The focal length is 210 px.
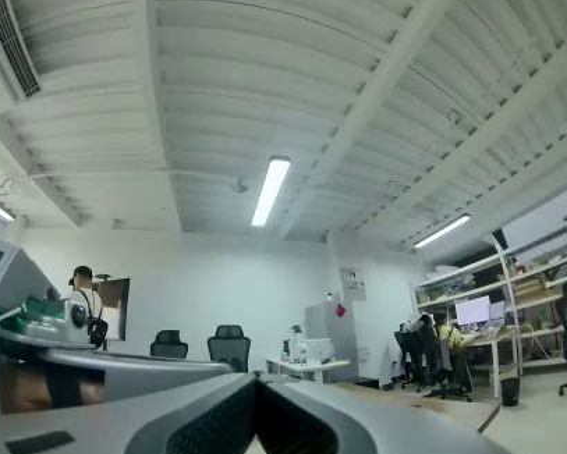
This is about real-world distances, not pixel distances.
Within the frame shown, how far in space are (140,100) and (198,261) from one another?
2274 mm

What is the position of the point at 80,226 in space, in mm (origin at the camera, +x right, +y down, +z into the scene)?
(-3436, -184, 2651)

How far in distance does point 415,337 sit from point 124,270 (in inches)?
174.83

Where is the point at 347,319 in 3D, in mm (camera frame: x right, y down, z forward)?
(926, 1257, 2703)

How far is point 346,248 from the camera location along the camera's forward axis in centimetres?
385.8

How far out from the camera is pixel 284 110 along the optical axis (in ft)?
6.192

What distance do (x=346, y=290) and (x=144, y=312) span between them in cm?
321.2

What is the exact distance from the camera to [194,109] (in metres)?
1.726

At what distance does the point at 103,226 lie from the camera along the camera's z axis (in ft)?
9.244

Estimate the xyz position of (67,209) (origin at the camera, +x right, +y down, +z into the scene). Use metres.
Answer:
(-3.263, -0.449, 2.286)

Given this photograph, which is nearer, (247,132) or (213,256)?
(247,132)

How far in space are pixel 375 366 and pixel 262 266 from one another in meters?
2.531

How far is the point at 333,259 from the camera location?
144.91 inches

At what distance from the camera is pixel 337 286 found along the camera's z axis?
11.223 ft

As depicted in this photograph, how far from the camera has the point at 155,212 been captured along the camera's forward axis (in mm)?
2946

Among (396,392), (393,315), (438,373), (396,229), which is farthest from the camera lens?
(396,229)

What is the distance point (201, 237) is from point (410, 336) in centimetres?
370.9

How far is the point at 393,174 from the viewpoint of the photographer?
8.978 ft

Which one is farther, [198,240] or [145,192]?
[198,240]

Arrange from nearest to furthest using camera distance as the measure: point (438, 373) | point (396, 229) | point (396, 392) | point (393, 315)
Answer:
point (438, 373), point (396, 392), point (393, 315), point (396, 229)

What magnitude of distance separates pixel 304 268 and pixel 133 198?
2914mm

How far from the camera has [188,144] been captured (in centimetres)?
204.3
